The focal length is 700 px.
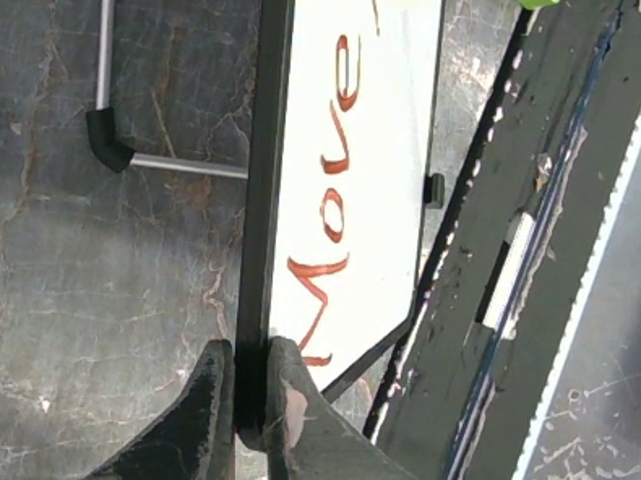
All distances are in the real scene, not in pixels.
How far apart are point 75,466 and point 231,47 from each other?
0.607 ft

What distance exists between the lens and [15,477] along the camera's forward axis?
258 mm

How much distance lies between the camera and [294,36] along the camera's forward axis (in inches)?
5.31

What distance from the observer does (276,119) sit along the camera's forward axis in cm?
13.2

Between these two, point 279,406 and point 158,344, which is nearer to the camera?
point 279,406

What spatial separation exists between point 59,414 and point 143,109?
0.13 meters

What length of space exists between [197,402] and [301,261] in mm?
54

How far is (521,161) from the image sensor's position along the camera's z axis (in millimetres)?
410

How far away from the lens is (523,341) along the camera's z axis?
0.42 metres

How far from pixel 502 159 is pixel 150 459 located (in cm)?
34.7

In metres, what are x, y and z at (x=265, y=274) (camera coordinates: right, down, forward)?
(-0.011, 0.007, 0.134)

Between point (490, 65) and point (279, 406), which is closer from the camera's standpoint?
point (279, 406)

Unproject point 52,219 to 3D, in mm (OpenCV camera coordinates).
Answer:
(-102, -8, 260)

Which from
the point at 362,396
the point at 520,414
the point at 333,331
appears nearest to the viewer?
the point at 333,331

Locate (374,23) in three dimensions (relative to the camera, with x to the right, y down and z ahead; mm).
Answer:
(14, -60, 199)

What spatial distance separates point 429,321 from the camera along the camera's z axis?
37.8cm

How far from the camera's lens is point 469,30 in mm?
379

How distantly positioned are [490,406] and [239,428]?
13.35 inches

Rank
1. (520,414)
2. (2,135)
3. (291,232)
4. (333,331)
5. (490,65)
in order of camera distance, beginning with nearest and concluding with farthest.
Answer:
(291,232), (333,331), (2,135), (490,65), (520,414)

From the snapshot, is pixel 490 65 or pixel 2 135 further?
pixel 490 65

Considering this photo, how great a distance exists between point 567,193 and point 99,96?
286 millimetres

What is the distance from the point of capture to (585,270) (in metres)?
0.45

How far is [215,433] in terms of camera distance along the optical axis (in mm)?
93
